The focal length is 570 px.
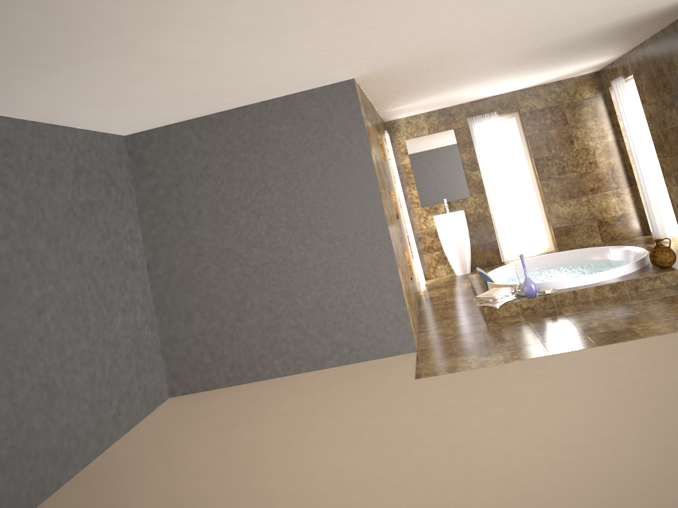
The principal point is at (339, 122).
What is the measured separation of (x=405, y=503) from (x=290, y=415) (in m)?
1.66

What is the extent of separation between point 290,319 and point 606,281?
3.03 m

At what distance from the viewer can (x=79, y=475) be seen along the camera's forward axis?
3.87m

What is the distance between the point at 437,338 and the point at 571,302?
1.34 m

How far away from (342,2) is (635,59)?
5.47 m

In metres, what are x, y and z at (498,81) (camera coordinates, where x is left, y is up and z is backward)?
(-2.10, 0.54, -7.53)

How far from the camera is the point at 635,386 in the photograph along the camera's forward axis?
10.9ft

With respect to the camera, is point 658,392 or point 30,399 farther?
point 30,399

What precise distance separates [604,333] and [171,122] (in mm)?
4143

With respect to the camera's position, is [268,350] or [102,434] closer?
[102,434]

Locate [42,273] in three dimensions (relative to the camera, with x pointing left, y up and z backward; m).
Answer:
(2.09, -1.06, -4.02)

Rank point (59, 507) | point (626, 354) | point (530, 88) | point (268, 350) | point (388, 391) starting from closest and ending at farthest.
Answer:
point (59, 507) → point (626, 354) → point (388, 391) → point (268, 350) → point (530, 88)

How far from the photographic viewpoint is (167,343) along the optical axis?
17.5 feet

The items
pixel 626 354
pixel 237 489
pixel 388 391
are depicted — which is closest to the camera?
pixel 237 489

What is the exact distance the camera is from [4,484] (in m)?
3.30

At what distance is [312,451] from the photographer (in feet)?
11.2

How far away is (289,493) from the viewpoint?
2.97 metres

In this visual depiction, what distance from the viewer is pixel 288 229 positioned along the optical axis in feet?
17.3

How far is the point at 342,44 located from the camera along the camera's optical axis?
4122 millimetres

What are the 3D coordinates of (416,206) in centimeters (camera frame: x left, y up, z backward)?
(-120, -131, -888)

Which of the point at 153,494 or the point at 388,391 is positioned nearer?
the point at 153,494

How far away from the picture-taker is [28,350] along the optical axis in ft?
12.2

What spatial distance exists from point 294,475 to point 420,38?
3019mm
